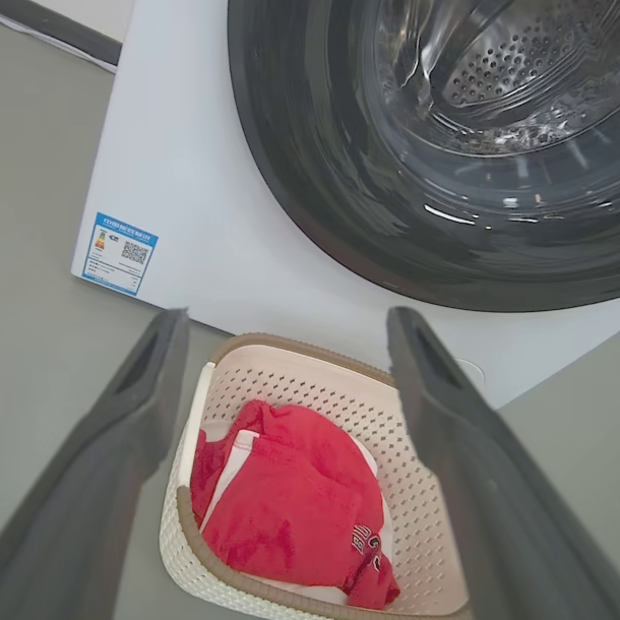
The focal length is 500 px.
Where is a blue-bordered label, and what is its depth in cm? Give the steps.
Position in the image: (119, 250)
Opposite edges: (88, 244), (147, 266)
Size in the image = √((147 - 88)² + (266 - 244)²) = 63 px
Physical size ≈ 7.2 cm
Depth = focal length × physical size / size in the image = 500 × 7.2 / 63 = 57.1 cm
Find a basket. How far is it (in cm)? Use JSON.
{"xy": [272, 369], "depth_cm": 55.4}
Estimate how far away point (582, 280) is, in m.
0.50
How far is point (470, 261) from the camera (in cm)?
49.2
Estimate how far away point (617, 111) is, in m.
0.44
